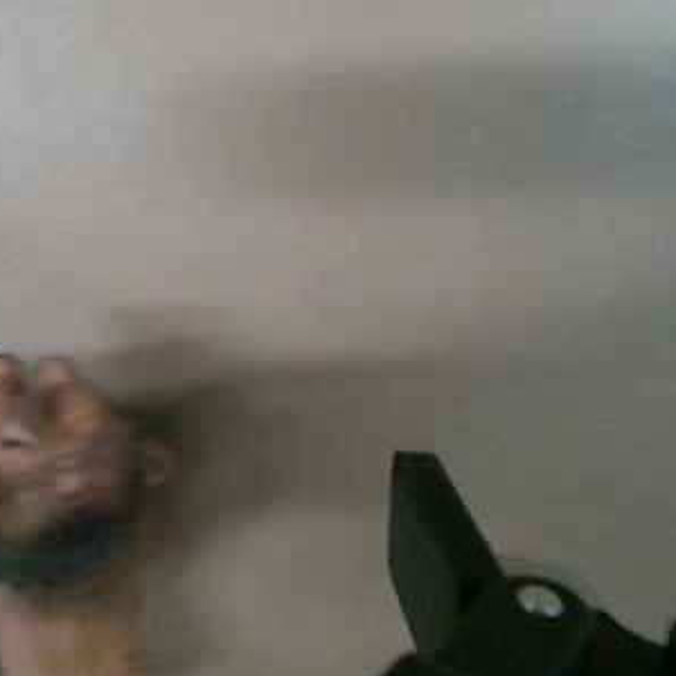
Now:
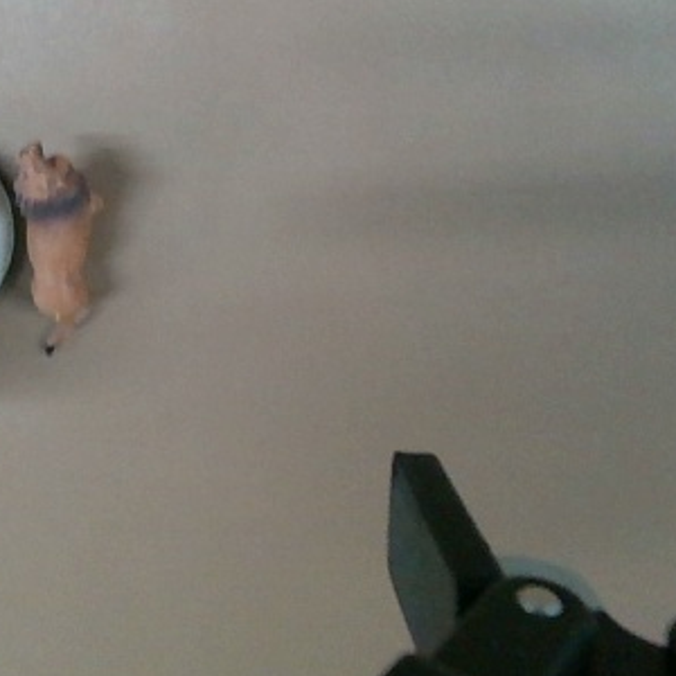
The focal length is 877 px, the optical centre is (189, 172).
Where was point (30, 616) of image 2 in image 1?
out of view
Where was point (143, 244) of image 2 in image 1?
[259, 552]
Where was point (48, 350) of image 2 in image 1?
out of view
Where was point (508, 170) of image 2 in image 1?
out of view
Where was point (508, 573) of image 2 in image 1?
on the gripper
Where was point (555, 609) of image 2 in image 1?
on the gripper
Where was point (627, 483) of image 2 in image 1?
out of view
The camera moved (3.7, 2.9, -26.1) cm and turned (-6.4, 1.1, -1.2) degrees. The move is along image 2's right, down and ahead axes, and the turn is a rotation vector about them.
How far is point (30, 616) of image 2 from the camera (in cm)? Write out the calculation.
Match in image 1: out of view, so can't triangulate
Depth ≈ 52.9 cm
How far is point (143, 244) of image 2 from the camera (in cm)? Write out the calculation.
Match in image 1: (259, 552)
Lens distortion: small
Corrected for the turn = (259, 552) rotated by (6.4, -1.1, 1.2) degrees = (233, 441)
Shift in y = 441 − 244 = 197 px
Pixels from centre = 441 − 172 = 269 px
Depth = (focal length × move down − pixels from centre × move ahead) / shift = (877 × 2.9 − 269 × (-26.1)) / 197 = (2543.3 − (-7020.9)) / 197 = 9564.2 / 197 = 48.5 cm
